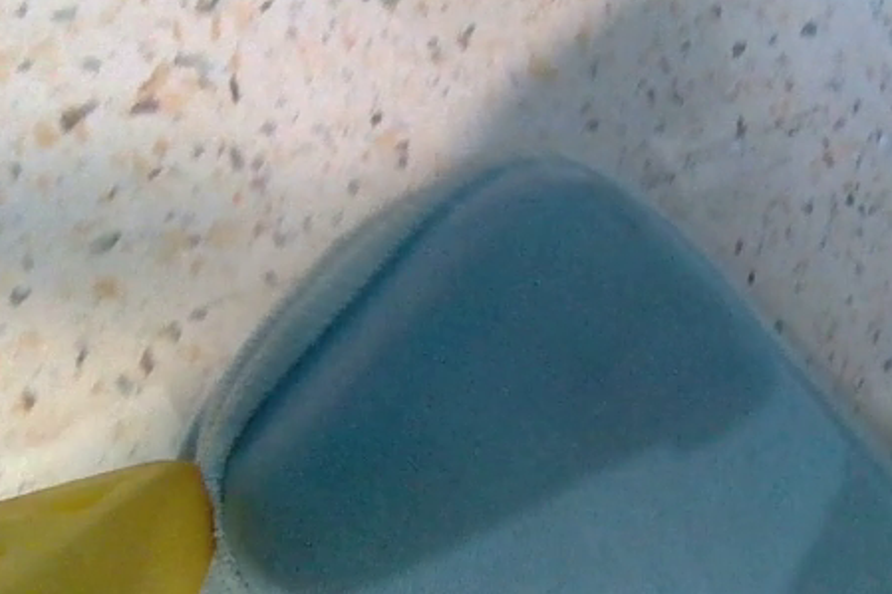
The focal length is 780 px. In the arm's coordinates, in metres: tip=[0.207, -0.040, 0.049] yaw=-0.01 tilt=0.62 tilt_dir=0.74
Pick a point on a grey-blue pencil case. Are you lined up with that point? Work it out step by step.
Grey-blue pencil case: pixel (569, 485)
Where the gripper would land if lowered straight down: (454, 418)
Error right in the image ≈ 0.021 m
Error up in the image ≈ -0.015 m
Image right, in the arm's axes = (cos(yaw), sin(yaw)) = (cos(-0.01), sin(-0.01)) = (1.000, -0.010)
Image up, in the arm's axes = (-sin(yaw), cos(yaw)) = (0.010, 1.000)
Move = error right × image right + error up × image up = 0.021 × (1.000, -0.010) + (-0.015) × (0.010, 1.000) = (0.021, -0.015) m
Target = tip + move = (0.207, -0.040) + (0.021, -0.015) = (0.228, -0.055) m
Distance to move = √(0.021² + (-0.015)²) = 0.026 m
Lined up (within 0.02 m)? 0.026 ≥ 0.02, so no
